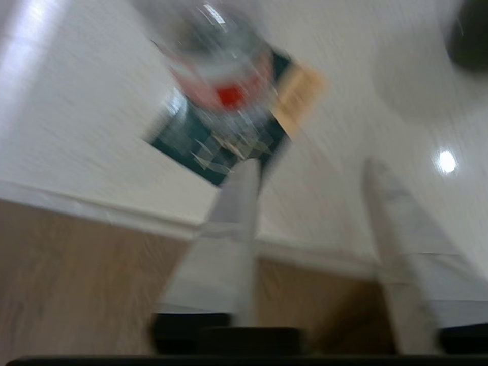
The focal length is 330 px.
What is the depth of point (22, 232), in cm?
26.3
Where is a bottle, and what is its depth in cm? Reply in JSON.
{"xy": [211, 44], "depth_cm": 15.1}
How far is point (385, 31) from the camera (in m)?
0.29
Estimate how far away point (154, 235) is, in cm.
26.0
